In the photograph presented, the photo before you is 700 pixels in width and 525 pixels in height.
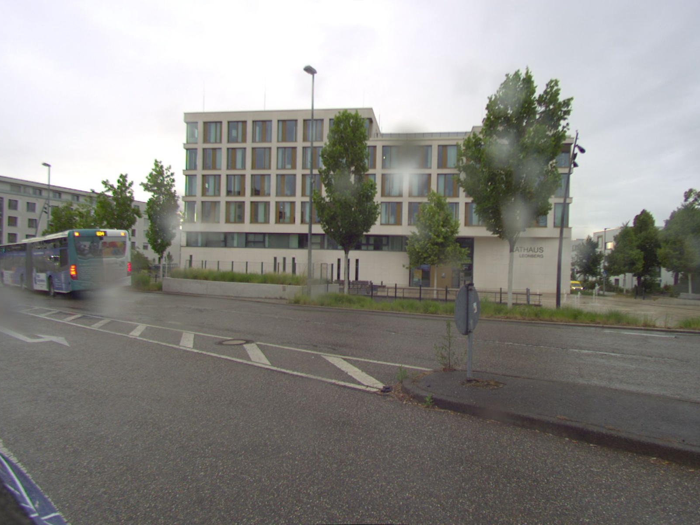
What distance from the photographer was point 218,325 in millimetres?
11640

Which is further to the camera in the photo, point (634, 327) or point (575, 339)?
point (634, 327)

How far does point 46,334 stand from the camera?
10308mm

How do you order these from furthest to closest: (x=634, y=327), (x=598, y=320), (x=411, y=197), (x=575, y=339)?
(x=411, y=197) > (x=598, y=320) > (x=634, y=327) > (x=575, y=339)

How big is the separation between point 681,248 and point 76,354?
131 ft

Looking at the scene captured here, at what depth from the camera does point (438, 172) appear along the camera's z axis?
50.4 metres

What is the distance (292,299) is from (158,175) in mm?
13380

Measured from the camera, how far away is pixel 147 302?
19496mm

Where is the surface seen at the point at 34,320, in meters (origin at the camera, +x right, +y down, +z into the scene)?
(-9.24, 1.64, 13.03)

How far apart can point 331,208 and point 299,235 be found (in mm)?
34734

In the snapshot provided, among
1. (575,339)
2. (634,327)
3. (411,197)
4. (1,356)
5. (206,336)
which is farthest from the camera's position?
(411,197)

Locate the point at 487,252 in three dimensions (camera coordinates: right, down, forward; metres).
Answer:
(16.24, -1.20, 51.18)

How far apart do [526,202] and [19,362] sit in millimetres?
13456

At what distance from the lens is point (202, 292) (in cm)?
2243

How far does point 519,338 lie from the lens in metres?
9.24

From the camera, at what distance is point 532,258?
162ft

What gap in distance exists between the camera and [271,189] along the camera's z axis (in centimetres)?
5378

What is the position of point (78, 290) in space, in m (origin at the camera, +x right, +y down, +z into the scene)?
(-11.60, 1.15, 18.98)

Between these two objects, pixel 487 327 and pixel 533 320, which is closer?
pixel 487 327

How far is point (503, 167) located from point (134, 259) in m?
16.7

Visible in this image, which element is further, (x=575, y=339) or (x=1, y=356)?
(x=575, y=339)

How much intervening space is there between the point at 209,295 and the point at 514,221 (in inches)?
592

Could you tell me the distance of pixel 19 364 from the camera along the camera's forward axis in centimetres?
714
